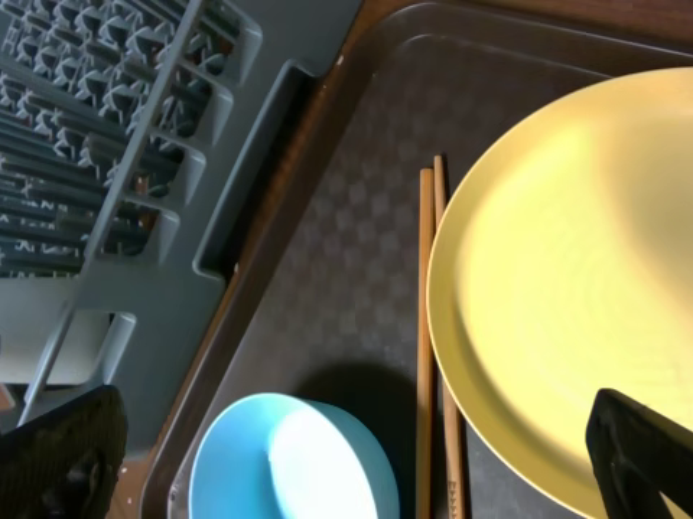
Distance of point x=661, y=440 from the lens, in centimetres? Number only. 7
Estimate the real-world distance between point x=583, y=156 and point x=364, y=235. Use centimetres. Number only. 12
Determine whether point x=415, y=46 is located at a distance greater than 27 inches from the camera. no
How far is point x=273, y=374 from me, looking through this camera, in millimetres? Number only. 301
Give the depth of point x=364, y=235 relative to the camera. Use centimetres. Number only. 28
